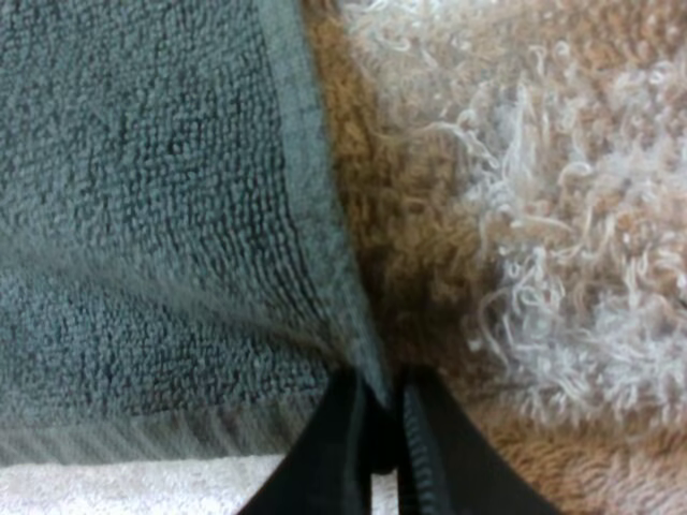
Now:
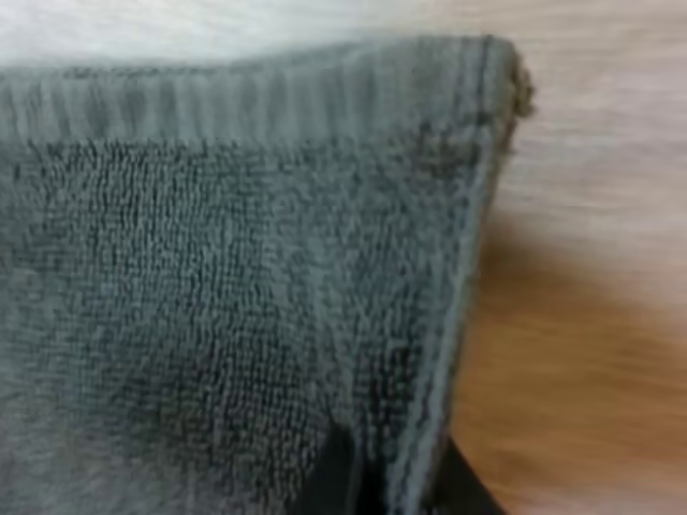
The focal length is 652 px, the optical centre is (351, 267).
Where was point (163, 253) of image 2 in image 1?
out of view
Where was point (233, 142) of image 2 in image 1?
out of view
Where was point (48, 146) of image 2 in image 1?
out of view
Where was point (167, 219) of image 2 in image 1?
out of view
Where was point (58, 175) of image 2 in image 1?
out of view
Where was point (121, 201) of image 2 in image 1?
out of view
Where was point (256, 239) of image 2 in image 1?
out of view
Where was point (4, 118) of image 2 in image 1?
out of view
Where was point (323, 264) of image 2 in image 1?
out of view
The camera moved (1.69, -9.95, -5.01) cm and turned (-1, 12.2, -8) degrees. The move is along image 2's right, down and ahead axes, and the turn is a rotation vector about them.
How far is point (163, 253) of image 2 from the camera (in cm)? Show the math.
Match in image 1: out of view, so can't triangulate
Estimated depth ≈ 15.4 cm
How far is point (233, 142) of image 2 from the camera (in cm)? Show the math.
Match in image 1: out of view, so can't triangulate
Estimated depth ≈ 14.9 cm
